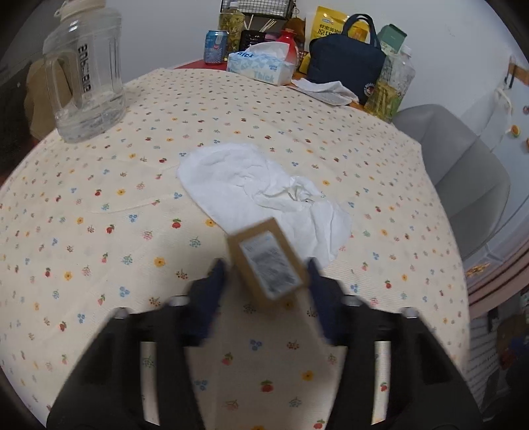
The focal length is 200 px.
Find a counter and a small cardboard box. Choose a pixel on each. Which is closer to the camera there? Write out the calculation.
Counter: at (99, 205), depth ≈ 13.2 cm
Small cardboard box: at (267, 261), depth ≈ 10.6 cm
Compare the depths: 10.6 < 13.2
Closer to the camera: small cardboard box
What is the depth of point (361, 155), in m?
0.264
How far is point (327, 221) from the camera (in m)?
0.151
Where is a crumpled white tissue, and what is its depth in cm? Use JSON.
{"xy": [261, 194], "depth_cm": 15.7}
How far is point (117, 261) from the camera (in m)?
0.111
